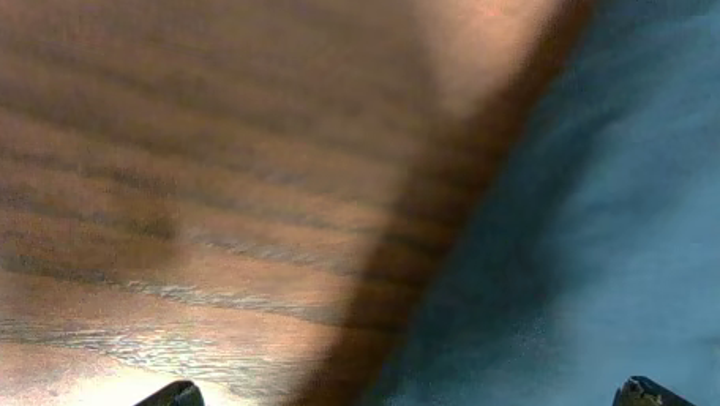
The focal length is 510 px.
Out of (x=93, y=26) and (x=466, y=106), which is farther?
(x=466, y=106)

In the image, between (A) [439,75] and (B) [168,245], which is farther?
(A) [439,75]

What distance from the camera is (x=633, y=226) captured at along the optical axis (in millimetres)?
140

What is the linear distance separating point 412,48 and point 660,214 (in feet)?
0.290

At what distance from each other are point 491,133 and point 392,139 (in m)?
0.037

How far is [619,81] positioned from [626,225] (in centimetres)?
4.3

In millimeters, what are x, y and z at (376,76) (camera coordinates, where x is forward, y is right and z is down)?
(151, 5, -36)

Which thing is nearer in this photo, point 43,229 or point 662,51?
point 43,229

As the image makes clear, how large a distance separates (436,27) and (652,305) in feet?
0.353

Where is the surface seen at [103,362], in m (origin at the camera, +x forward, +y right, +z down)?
(0.125, -0.060, 0.038)

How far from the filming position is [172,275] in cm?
13.1

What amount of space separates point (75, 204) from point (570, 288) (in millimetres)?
125

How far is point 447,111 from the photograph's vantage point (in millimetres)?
161

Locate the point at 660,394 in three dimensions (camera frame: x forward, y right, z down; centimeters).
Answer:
(7.7, 4.9, 3.1)

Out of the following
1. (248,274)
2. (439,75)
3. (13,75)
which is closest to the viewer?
(13,75)

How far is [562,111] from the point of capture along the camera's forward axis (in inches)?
5.91

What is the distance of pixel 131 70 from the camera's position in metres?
0.125

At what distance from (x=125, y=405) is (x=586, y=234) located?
126 mm

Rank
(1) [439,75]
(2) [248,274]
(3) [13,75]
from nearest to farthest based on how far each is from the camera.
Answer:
(3) [13,75], (2) [248,274], (1) [439,75]

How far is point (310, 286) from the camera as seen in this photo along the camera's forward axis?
145 mm

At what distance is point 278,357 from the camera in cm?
14.2

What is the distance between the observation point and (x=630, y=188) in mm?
140

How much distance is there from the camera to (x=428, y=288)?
0.529ft
